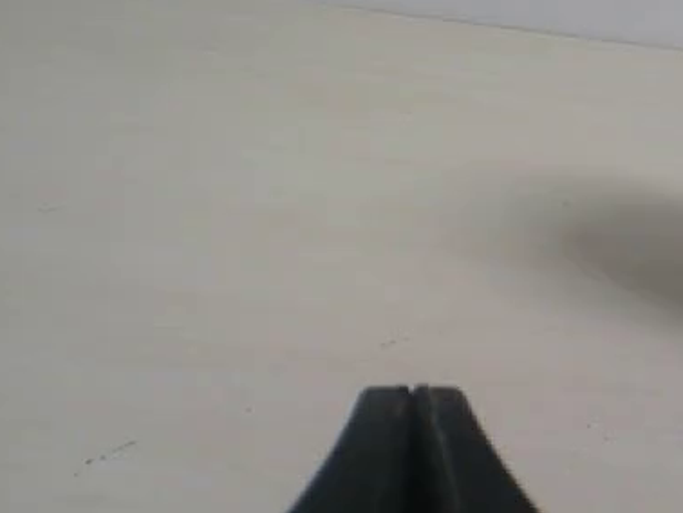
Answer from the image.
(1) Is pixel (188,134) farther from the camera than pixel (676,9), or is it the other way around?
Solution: Pixel (676,9)
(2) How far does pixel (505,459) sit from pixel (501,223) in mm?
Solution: 152mm
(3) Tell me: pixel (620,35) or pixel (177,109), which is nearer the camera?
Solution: Pixel (177,109)
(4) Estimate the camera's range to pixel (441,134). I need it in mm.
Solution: 517mm
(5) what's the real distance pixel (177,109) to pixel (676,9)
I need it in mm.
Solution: 355mm
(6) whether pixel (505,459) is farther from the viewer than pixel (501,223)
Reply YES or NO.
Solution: NO
